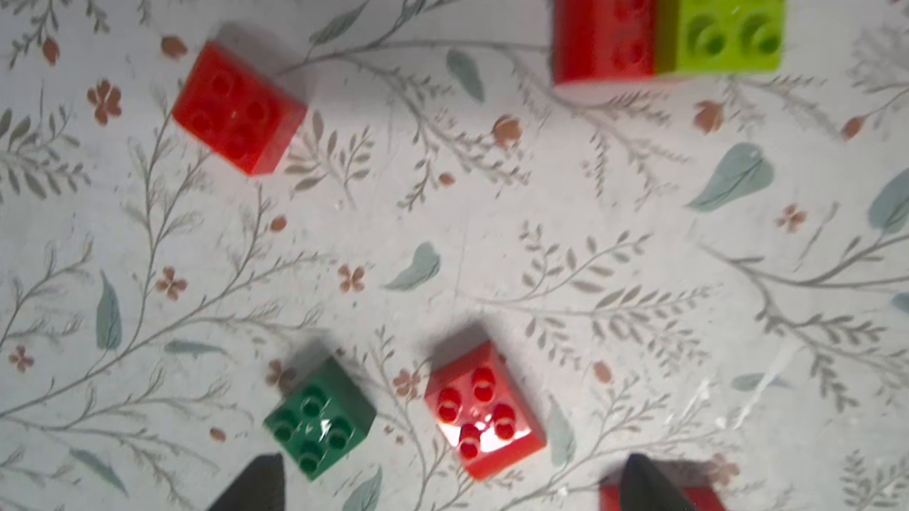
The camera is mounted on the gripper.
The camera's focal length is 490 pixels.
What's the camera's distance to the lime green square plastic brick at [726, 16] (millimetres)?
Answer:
147 mm
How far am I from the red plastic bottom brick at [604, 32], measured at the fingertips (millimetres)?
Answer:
141 mm
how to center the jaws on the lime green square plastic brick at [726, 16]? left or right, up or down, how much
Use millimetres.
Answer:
85 mm right, then 69 mm up
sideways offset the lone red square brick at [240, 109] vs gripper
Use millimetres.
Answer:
78 mm left
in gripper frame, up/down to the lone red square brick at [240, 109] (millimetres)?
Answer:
35 mm up
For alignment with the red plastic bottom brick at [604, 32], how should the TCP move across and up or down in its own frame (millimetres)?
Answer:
55 mm right, then 62 mm up
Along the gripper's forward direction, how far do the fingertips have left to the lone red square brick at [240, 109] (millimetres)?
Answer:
118 mm
